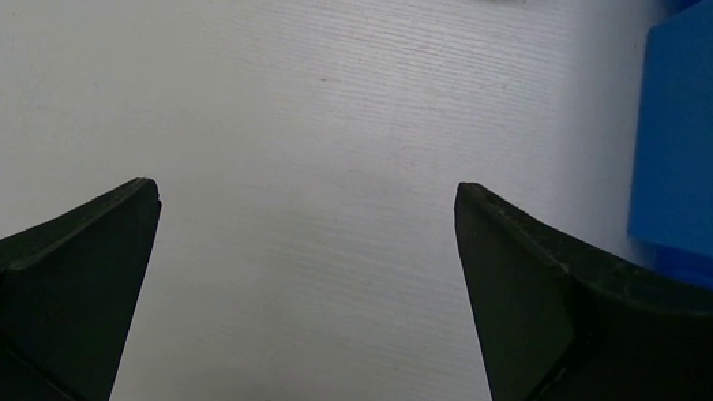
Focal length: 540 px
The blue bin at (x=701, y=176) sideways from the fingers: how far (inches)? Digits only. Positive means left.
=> -7.5
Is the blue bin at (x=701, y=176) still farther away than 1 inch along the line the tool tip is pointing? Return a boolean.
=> true
